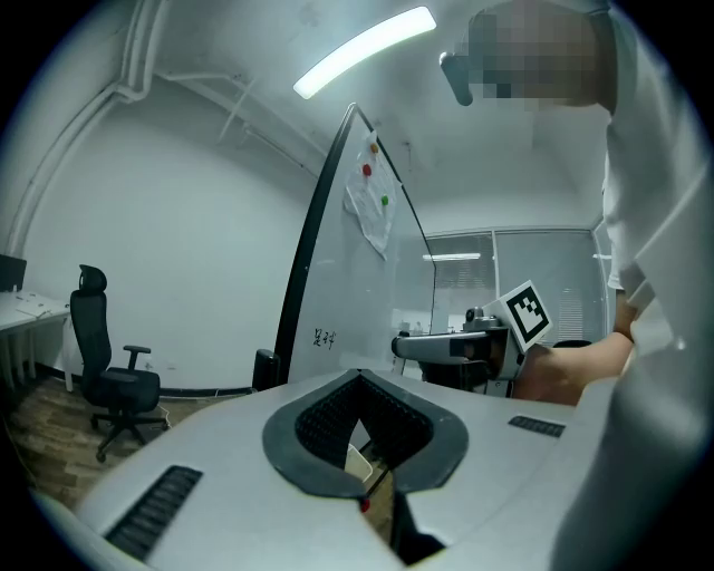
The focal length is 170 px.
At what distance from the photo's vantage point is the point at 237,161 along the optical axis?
1.556 meters

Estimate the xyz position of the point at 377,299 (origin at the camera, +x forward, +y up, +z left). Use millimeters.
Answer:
(407, -28, -50)

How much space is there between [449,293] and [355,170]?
1.855 metres

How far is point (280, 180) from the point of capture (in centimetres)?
209.3

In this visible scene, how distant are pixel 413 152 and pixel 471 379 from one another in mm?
2915

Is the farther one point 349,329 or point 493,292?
point 493,292

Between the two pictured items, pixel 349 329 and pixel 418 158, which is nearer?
pixel 349 329

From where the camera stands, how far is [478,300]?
62.68 inches

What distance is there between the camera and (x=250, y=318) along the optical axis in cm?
190.3

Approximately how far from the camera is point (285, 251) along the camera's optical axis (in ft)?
7.430

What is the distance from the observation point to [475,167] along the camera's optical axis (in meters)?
1.806

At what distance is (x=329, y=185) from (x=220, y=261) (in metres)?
1.998

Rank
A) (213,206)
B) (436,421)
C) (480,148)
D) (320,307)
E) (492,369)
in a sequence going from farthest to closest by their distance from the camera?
(480,148)
(213,206)
(320,307)
(492,369)
(436,421)

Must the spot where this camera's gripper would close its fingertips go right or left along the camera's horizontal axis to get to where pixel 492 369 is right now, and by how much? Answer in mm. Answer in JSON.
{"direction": "right", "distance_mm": 149}

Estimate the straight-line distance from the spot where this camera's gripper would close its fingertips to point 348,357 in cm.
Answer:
21.8

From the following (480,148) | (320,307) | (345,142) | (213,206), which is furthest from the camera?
(480,148)

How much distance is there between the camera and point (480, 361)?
0.523ft

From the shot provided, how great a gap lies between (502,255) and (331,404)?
2.199 metres

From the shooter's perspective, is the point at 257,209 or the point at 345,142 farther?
the point at 257,209

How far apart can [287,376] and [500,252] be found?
2.204 metres

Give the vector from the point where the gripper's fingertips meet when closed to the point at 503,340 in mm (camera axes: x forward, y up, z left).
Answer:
(36, -4, -152)

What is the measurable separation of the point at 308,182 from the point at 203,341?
2745mm

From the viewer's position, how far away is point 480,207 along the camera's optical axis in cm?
172.0

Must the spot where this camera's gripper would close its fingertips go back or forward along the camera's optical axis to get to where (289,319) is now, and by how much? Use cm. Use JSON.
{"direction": "forward", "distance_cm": 9.5}

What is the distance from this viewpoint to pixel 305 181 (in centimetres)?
244.3

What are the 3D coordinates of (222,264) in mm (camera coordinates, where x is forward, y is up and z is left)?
(1606, 262, 1522)

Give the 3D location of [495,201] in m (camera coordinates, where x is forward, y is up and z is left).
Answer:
(1.613, 1.081, -1.724)
